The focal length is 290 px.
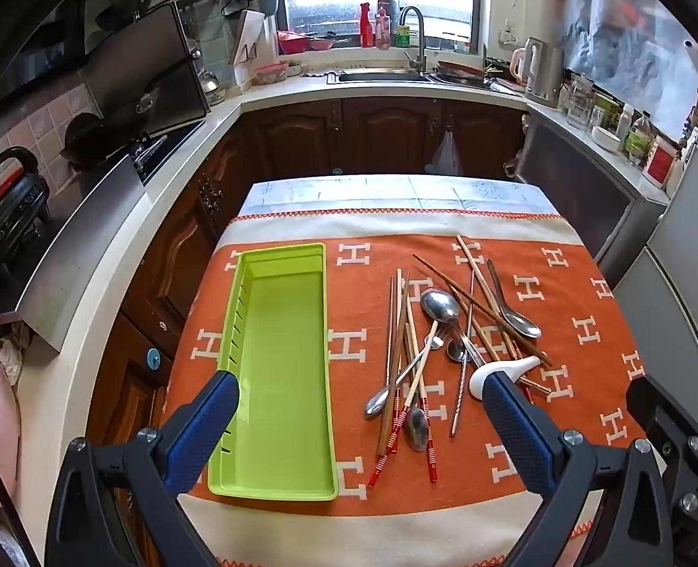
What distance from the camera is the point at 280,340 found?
342mm

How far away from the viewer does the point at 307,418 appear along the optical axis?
27.9cm

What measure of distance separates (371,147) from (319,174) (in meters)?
0.228

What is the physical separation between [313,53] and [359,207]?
3.920 ft

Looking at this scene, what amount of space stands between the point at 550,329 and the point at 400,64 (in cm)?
143.8

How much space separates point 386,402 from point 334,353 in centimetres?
8.4

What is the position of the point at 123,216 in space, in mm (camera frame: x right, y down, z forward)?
(-396, -121, 387)

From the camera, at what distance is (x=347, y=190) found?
55.7 cm

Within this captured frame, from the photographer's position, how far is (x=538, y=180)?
35.15 inches

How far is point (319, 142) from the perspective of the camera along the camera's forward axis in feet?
3.213

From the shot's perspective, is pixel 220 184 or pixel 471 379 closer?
pixel 471 379

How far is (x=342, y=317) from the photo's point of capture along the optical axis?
361 mm

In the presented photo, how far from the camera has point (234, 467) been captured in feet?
0.791

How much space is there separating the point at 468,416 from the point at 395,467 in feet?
0.313

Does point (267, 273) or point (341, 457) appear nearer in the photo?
point (341, 457)

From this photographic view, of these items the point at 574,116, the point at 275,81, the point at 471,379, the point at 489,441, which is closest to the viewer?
the point at 489,441

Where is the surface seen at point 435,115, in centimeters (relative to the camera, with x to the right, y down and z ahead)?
(31.4, -62.5, 91.0)

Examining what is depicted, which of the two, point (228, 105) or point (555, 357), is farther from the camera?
point (228, 105)

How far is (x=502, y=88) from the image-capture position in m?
0.939

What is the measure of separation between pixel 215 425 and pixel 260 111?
1.048 m

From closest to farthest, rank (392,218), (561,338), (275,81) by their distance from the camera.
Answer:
(561,338), (392,218), (275,81)

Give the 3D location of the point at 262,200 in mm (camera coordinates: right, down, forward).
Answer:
(-175, -167, 552)

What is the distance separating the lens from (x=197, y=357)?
32.7 centimetres
